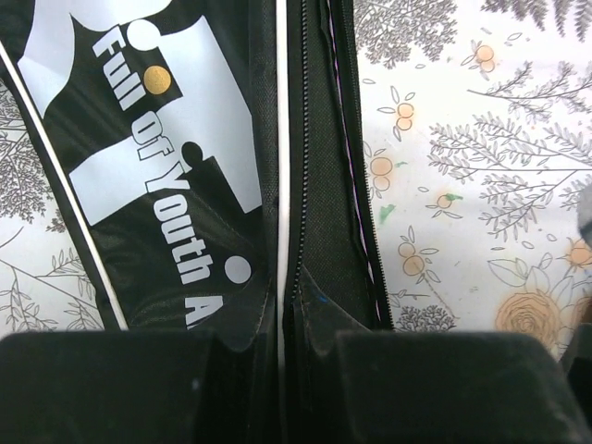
**Question:** What's the distance to the spot at (423, 245) from the camera position, in centimeters?
**Answer:** 21.2 centimeters or so.

**Question:** Say the depth of the spot at (141, 201). Answer in centimeters.
**Answer:** Roughly 17.5 centimeters from the viewpoint.

**Question:** Depth estimate for the spot at (221, 192), please. Answer in centimeters.
**Answer:** Looks like 17.0 centimeters.

**Question:** The spot at (32, 308) nearer to the lens than the spot at (370, 408)?
**Answer:** No.

